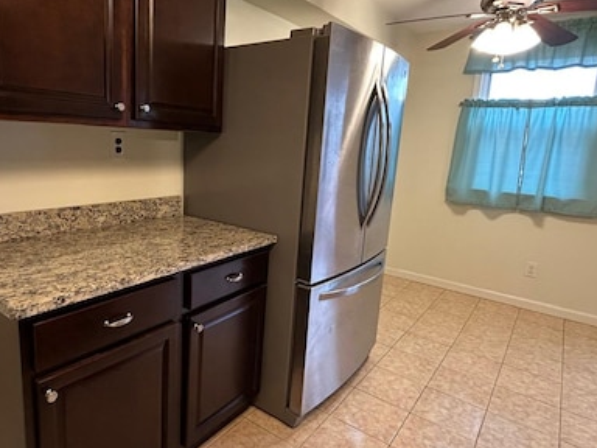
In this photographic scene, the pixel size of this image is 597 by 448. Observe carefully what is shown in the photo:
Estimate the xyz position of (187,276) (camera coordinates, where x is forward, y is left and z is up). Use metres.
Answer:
(1.44, 0.42, -0.19)

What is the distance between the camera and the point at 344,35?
1658 millimetres

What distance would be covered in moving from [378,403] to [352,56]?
5.79ft

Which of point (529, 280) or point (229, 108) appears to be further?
point (529, 280)

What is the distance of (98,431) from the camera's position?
1.23m

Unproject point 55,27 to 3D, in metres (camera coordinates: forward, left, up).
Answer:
(1.15, 0.77, 0.62)

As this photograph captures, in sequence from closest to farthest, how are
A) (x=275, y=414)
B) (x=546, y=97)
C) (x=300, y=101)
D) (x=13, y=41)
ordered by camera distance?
(x=13, y=41), (x=300, y=101), (x=275, y=414), (x=546, y=97)

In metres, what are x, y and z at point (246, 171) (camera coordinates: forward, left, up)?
(1.89, 0.26, 0.25)

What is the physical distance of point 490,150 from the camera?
3718mm

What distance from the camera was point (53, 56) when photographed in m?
1.16

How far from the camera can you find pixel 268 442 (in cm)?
187

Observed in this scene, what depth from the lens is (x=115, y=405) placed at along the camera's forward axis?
4.16ft

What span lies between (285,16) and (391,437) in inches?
99.2

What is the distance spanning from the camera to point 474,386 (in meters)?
2.55

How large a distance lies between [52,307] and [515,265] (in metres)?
3.78

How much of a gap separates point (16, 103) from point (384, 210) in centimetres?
184

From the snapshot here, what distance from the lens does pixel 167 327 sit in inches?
55.3

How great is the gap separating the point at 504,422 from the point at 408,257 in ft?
7.10

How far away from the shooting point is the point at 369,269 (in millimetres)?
2309

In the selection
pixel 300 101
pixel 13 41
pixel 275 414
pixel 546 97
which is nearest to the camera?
pixel 13 41

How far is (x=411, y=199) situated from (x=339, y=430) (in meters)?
2.67

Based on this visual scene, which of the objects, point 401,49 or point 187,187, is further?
point 401,49
